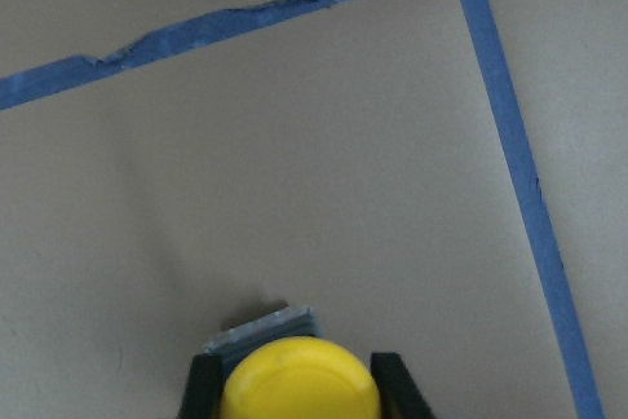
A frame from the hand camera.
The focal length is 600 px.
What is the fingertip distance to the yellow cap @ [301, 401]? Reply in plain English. Roughly 2.4 cm.
